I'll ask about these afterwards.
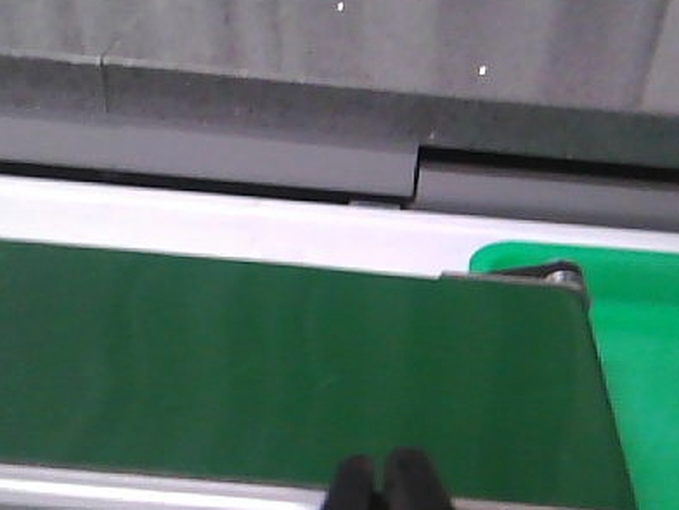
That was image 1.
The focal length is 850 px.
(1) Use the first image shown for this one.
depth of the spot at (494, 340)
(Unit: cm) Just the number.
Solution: 40.5
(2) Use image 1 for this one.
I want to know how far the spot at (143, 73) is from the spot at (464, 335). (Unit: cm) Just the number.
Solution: 31.0
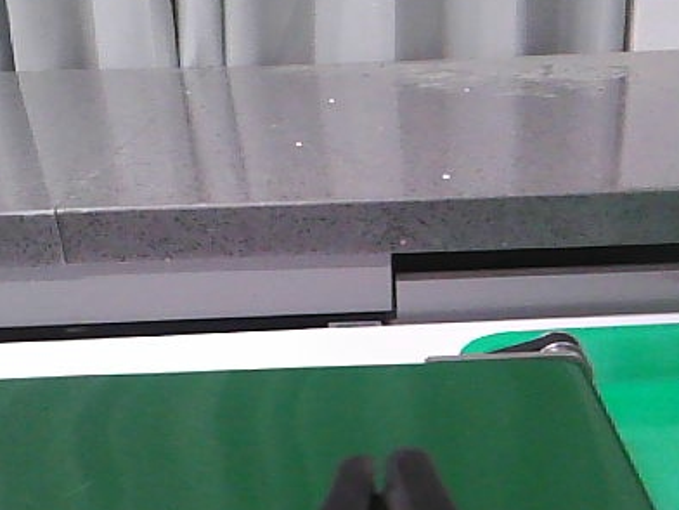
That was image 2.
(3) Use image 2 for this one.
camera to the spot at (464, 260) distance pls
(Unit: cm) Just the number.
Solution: 59.8
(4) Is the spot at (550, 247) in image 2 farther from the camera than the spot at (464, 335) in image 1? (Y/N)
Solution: Y.
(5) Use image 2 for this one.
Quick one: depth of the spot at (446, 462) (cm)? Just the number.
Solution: 33.3
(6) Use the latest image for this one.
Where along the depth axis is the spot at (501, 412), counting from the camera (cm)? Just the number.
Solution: 36.4
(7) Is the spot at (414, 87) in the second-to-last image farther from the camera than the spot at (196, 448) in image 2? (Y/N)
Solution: Y.
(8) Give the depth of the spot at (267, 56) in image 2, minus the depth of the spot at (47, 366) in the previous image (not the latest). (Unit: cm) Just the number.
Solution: 78.6
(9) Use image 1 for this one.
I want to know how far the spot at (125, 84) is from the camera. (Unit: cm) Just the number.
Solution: 59.6
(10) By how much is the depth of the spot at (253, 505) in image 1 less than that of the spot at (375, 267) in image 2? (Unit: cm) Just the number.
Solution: 26.5
